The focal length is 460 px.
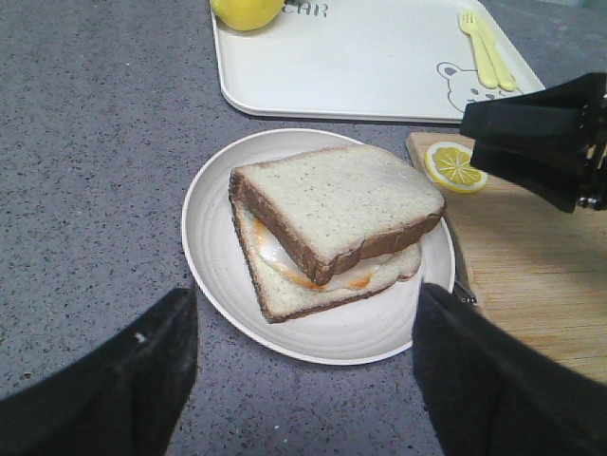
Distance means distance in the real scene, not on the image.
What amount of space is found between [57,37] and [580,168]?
0.435m

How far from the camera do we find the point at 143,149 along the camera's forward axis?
1.218 feet

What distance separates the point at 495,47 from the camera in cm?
59.8

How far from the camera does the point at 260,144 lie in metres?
0.376

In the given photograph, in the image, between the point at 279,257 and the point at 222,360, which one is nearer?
the point at 222,360

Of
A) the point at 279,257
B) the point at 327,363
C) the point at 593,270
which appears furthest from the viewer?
the point at 593,270

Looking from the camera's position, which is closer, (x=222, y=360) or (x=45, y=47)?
(x=222, y=360)

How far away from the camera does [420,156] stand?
0.420m

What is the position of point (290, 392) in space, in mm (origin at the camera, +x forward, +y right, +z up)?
(282, -8, -112)

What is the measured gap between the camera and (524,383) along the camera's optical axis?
0.070m

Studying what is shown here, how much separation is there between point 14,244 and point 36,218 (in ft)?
0.075

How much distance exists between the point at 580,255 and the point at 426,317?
353 millimetres

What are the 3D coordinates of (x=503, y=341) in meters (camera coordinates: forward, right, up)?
(0.082, 0.035, -0.024)

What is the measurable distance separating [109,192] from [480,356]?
1.027ft

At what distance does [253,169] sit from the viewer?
1.073 feet

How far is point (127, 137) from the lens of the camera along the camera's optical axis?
376 mm

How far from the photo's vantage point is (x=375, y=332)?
1.029 ft

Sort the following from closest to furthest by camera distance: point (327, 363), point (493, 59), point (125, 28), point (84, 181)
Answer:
point (327, 363) < point (84, 181) < point (125, 28) < point (493, 59)

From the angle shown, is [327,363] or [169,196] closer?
[327,363]

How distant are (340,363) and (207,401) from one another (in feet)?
0.262

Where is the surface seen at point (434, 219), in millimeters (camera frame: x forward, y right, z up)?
(329, 92, -9)

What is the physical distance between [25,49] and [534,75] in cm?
54.0

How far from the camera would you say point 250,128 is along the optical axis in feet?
1.362
